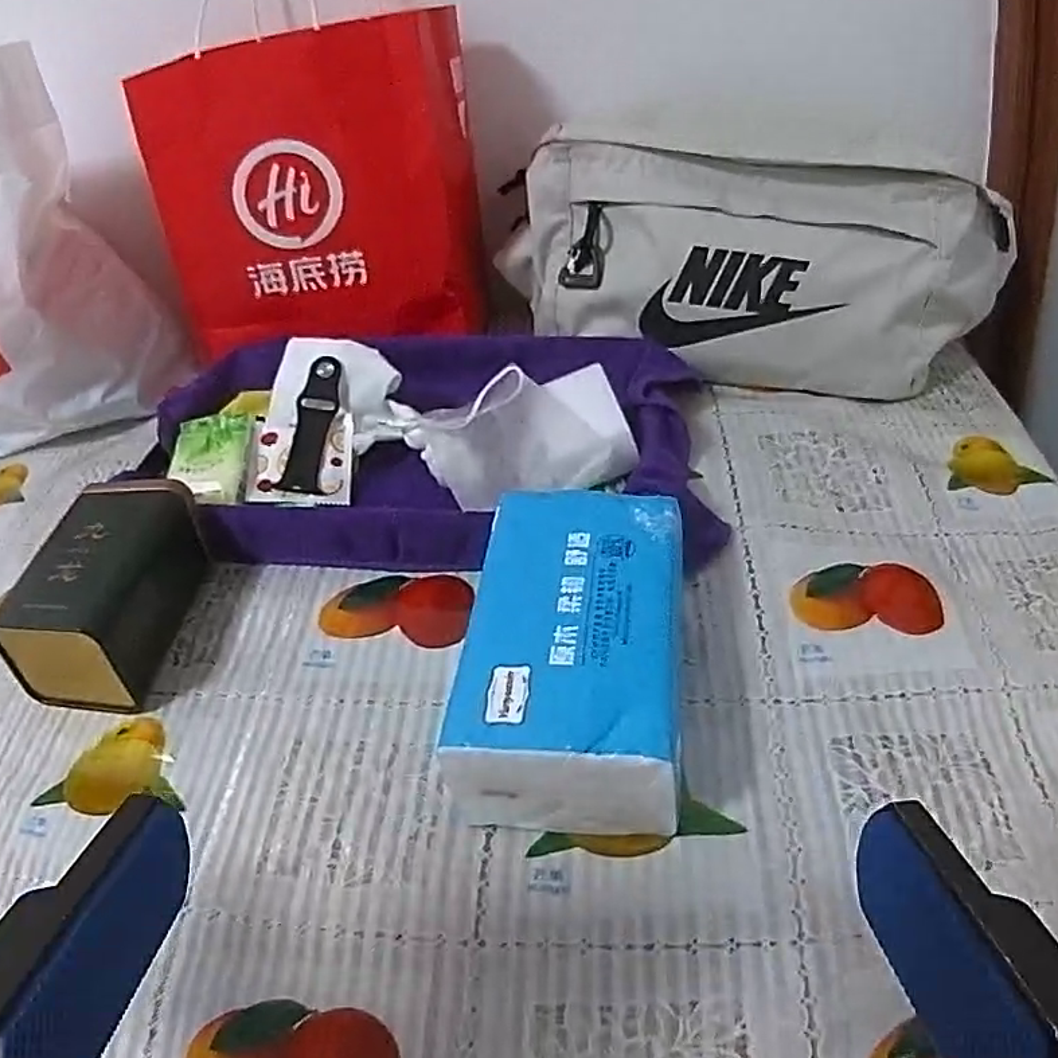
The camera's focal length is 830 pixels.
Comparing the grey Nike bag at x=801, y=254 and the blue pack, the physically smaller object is the blue pack.
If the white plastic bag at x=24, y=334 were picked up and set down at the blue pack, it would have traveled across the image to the right.
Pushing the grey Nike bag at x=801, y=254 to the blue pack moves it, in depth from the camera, closer
